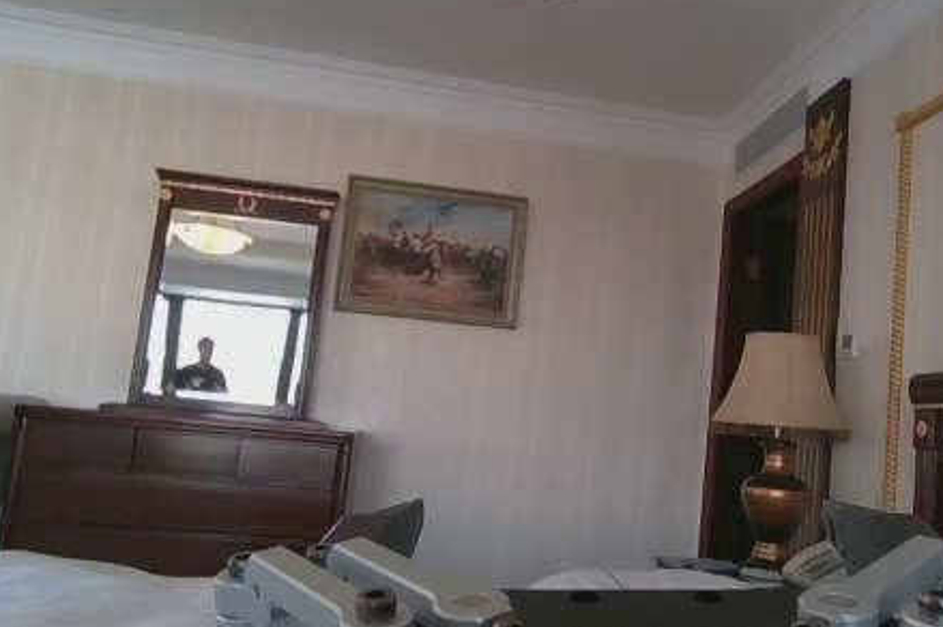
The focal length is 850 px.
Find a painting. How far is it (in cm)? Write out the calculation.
Pixel: (430, 252)
Opposite edges: (343, 242), (520, 262)
Size in the image = sqrt((520 - 343)**2 + (262 - 242)**2) = 178 px
Physical size ~ 78.4 cm
Distance from the camera = focal length * physical size / size in the image = 850 * 78.4 / 178 = 374.4 cm
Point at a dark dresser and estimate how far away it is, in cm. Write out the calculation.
Pixel: (157, 490)
Opposite edges: (12, 481), (344, 505)
Size in the image = sqrt((344 - 12)**2 + (505 - 481)**2) = 333 px
Physical size ~ 113.0 cm
Distance from the camera = focal length * physical size / size in the image = 850 * 113.0 / 333 = 288.4 cm
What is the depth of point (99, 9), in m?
3.367
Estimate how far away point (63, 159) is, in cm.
349.2
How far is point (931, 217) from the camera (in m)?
2.346
